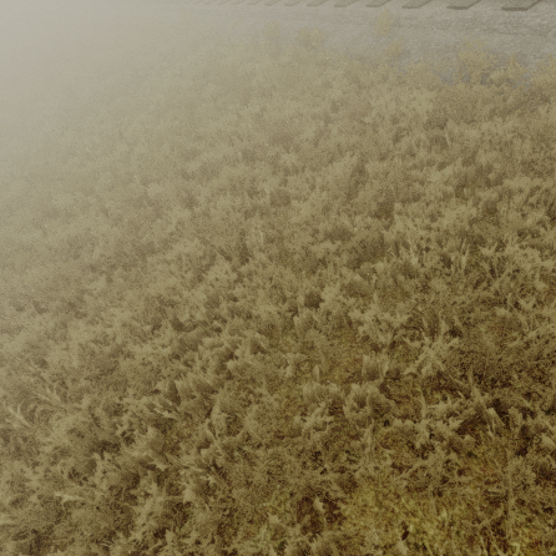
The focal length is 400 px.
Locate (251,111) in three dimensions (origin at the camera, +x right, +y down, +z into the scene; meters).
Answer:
(-0.59, -3.62, 8.56)

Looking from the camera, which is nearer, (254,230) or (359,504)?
(359,504)

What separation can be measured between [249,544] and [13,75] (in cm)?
2695

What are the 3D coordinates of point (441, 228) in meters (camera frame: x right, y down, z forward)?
(1.96, -0.59, 4.80)

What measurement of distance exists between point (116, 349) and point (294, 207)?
3104 millimetres

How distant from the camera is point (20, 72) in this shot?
21.3 metres

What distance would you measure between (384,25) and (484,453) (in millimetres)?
8607

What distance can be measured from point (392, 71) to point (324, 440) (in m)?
7.11

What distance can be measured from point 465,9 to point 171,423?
9268mm

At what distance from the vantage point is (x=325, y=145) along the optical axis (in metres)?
6.53

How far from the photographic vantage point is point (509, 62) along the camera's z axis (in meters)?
6.39

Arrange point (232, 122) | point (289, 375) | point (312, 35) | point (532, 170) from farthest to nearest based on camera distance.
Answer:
point (312, 35), point (232, 122), point (532, 170), point (289, 375)

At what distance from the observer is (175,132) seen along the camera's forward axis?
9143 millimetres

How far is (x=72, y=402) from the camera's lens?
4.86 meters

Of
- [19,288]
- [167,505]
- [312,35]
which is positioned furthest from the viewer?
[312,35]

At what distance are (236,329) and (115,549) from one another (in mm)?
2450

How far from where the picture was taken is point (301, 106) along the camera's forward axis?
7879mm

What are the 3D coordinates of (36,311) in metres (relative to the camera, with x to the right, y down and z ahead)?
(-4.09, 0.55, 6.72)

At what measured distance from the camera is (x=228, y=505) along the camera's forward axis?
3.48 m

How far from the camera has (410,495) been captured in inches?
133

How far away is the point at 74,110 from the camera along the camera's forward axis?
502 inches

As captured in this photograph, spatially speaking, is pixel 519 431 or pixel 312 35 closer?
pixel 519 431

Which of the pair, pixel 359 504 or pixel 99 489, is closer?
pixel 359 504
